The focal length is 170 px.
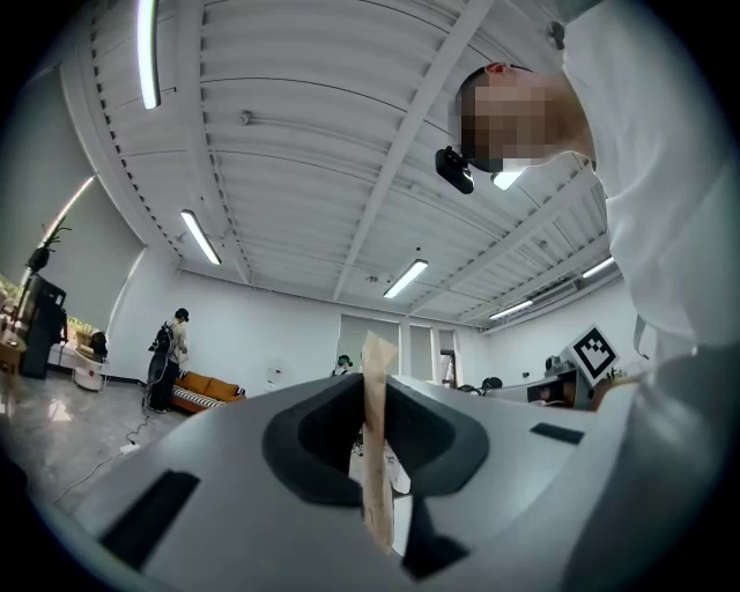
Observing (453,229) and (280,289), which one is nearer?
(453,229)

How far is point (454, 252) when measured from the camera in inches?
95.69

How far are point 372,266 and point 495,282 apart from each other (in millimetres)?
2502

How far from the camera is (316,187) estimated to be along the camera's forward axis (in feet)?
5.362

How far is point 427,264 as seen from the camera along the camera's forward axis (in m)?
2.190

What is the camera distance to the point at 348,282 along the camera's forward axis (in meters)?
3.385

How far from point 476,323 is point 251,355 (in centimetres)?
579.5

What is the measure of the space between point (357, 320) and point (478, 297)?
285.8cm

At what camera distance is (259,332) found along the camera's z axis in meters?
3.087

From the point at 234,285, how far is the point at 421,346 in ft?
15.353

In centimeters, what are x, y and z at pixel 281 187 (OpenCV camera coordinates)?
(-96.9, -116.1, 161.5)

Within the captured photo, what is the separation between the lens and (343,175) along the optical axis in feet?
4.955

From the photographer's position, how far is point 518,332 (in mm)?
4099

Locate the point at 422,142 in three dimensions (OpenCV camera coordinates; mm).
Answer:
(447, -1298, 1185)

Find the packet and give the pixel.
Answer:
(376, 461)

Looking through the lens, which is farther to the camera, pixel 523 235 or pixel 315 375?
pixel 315 375

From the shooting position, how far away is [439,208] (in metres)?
1.784

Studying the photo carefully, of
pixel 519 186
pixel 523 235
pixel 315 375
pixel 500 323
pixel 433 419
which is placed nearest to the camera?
pixel 433 419
